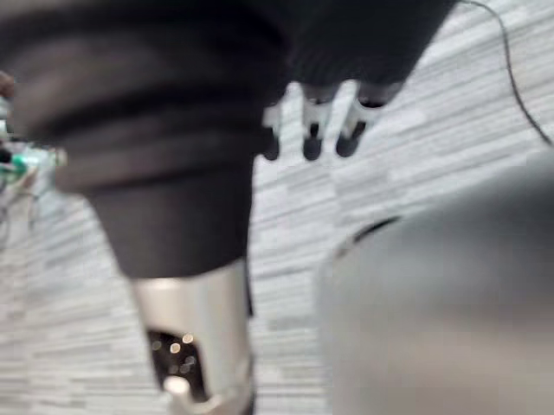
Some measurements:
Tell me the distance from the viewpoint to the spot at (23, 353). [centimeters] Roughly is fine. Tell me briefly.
The camera is 102 centimetres from the spot at (23, 353).

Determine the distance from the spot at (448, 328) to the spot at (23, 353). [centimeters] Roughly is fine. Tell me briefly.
Close to 149 centimetres.

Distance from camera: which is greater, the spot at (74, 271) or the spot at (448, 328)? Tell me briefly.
It would be the spot at (74, 271).

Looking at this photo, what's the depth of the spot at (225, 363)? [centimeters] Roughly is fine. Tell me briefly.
Somewhere near 7 centimetres.

